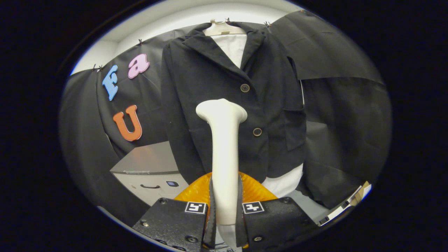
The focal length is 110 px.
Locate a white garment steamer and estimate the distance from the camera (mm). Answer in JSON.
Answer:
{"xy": [224, 153], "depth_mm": 125}

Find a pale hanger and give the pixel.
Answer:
(224, 29)

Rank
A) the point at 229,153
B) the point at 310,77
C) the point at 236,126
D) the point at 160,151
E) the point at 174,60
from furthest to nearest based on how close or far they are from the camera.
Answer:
the point at 310,77, the point at 160,151, the point at 174,60, the point at 236,126, the point at 229,153

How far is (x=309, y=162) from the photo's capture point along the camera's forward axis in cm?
81.1

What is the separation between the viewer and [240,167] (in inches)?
11.87

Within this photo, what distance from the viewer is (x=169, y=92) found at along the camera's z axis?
0.842ft

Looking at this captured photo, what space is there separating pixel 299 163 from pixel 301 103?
0.244m

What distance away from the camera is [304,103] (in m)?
0.792

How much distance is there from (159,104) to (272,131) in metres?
0.742

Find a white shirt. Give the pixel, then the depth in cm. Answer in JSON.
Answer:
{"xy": [232, 47], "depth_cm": 25.0}

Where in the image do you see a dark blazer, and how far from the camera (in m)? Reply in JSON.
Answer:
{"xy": [209, 87], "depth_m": 0.260}

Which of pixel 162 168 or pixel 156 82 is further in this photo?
pixel 156 82

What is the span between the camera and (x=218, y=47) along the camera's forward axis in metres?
0.237

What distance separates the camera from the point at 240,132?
0.943 ft

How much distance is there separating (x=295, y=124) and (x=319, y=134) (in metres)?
0.687

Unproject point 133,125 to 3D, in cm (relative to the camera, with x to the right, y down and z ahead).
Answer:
(-76.9, -2.2, 67.6)

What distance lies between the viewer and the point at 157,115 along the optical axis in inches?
27.53

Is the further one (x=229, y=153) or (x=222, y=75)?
(x=222, y=75)

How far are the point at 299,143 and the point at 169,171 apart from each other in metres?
0.445

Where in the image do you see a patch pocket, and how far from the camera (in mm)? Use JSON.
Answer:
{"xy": [295, 129], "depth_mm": 308}

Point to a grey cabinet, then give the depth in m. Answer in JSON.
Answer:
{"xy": [150, 168], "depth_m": 0.336}

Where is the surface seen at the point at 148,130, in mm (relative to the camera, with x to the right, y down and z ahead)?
(-610, 32, 722)

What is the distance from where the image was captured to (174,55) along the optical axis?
0.237m
